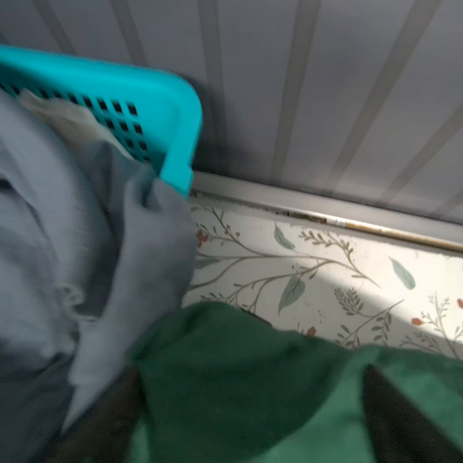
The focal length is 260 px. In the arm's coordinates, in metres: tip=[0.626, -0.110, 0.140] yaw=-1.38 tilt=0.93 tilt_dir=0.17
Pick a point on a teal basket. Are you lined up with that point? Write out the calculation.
Teal basket: at (125, 87)
Spot straight below the gripper: (243, 377)
Gap right in the image: about -0.075 m
Gap up in the image: about 0.152 m
Image right, in the arm's axes = (cos(yaw), sin(yaw)) = (cos(-1.38), sin(-1.38)) = (0.190, -0.982)
Image up, in the arm's axes = (-sin(yaw), cos(yaw)) = (0.982, 0.190)
Move = gap right * image right + gap up * image up = -0.075 * (0.190, -0.982) + 0.152 * (0.982, 0.190) = (0.135, 0.103) m
Target = tip + move = (0.626, -0.110) + (0.135, 0.103) = (0.761, -0.007) m
Length of the move = sqrt(0.135^2 + 0.103^2) = 0.170 m
Lined up (within 0.02 m)? 0.170 >= 0.02, so no
